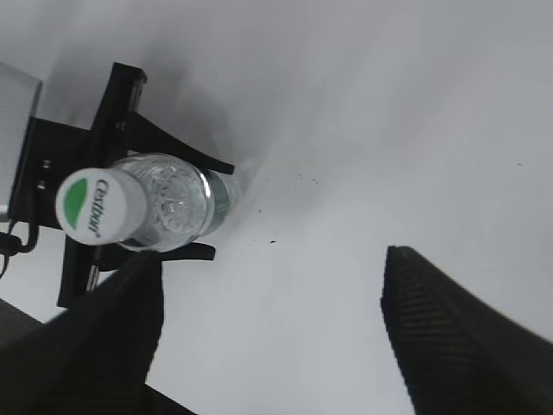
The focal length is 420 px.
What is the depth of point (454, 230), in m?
0.322
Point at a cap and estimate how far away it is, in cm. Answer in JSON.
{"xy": [98, 206], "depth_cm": 16.8}
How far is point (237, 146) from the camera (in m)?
0.338
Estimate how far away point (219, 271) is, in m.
0.350
